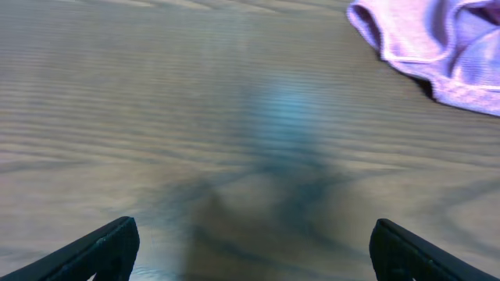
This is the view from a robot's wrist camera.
<question>What up/down adjustment of the end effector, in its own frame, centers it on the cloth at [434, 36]? Report lengths in cm. Just the number. Count up as positive.</question>
<answer>5.5</answer>
<question>State the lateral offset of the cloth with respect to the gripper tips. Report lengths in cm. Just the number. Count right as positive.</question>
<answer>18.9</answer>
<question>Would the hand remain short of the cloth following a 17 centimetres forward move along its axis?</question>
<answer>Yes</answer>
